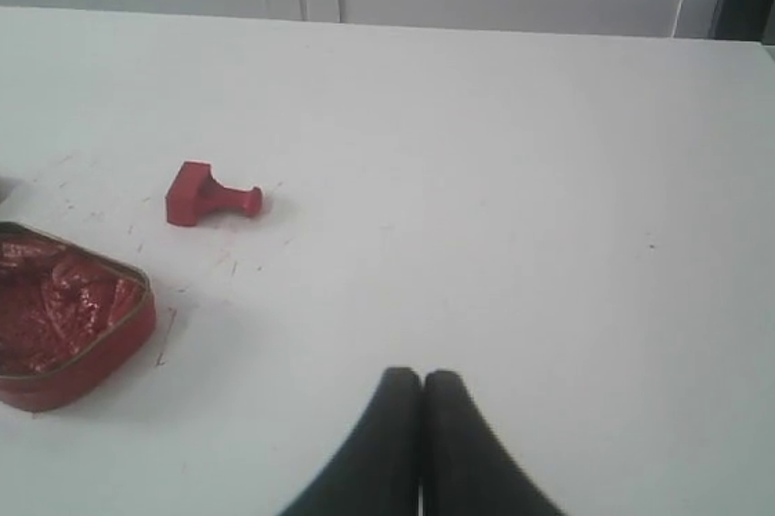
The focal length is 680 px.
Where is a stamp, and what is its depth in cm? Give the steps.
Position in the image: (209, 195)
Endpoints: (167, 194), (261, 194)
Apparent span = 261 − 167 = 94 px
Real span ≈ 5.6 cm
Depth = focal length × real span / apparent span = 680 × 5.6 / 94 = 40.5 cm
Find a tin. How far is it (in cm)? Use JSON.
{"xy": [57, 316], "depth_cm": 34.2}
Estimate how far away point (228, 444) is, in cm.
30.0
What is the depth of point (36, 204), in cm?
44.2
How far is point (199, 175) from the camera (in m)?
0.430
